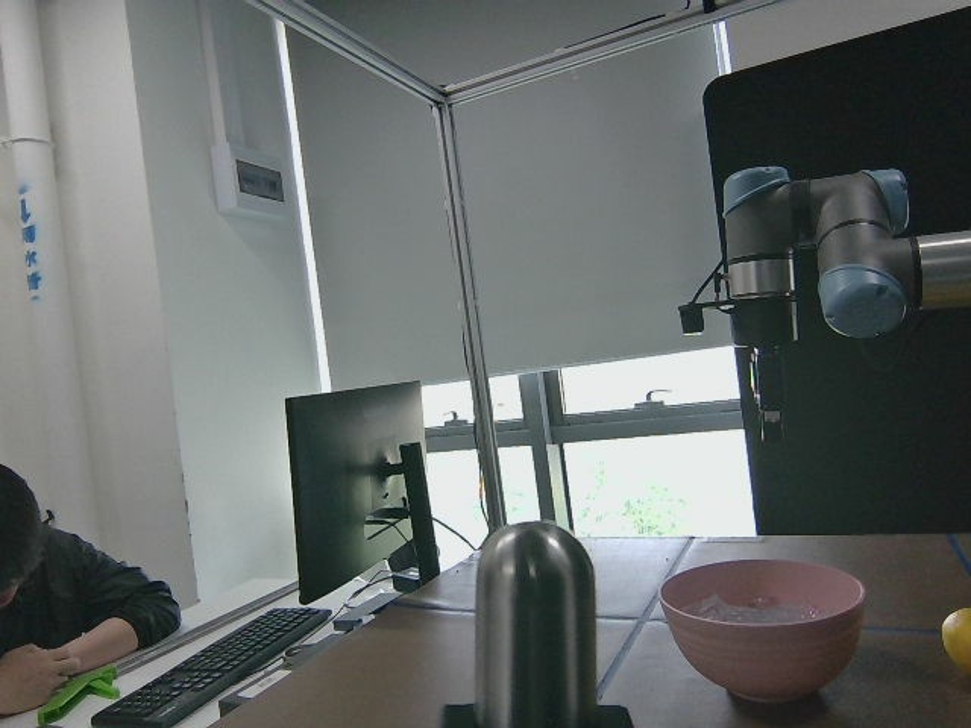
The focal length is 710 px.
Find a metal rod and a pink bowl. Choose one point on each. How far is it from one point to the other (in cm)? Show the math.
Metal rod: at (483, 425), depth ≈ 144.4 cm
Pink bowl: at (780, 658), depth ≈ 62.5 cm
Gap in the image plane ≈ 30.2 cm
Depth gap = 144.4 − 62.5 = 81.9 cm
Straight-line distance = √(gap in the image plane² + depth gap²) = √(30.2² + 81.9²) = 87.3 cm
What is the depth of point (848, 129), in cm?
211.5
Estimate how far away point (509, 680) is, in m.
0.130
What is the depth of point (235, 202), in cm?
264.0
